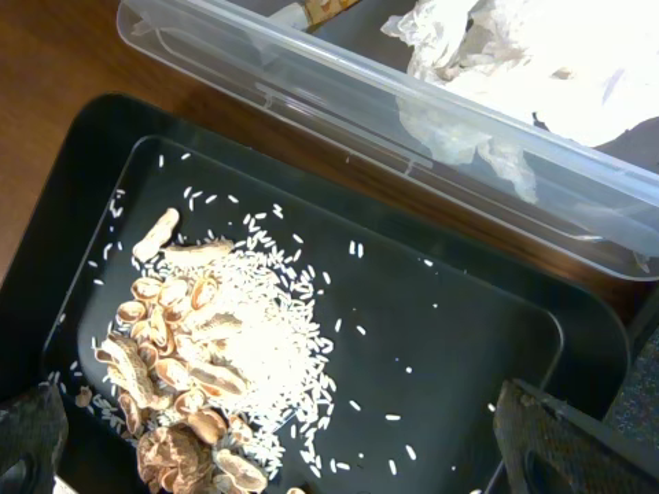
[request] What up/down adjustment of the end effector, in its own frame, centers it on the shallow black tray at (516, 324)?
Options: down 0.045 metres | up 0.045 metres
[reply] down 0.045 metres
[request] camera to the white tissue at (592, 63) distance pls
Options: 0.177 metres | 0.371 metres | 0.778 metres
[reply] 0.177 metres
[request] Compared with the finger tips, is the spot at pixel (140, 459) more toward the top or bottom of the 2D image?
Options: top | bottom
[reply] bottom
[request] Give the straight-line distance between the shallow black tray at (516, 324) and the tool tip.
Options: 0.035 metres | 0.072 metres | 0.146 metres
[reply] 0.146 metres
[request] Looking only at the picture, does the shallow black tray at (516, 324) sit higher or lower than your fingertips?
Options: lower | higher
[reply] higher
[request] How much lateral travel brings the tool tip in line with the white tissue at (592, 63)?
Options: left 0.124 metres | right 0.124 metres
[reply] right 0.124 metres
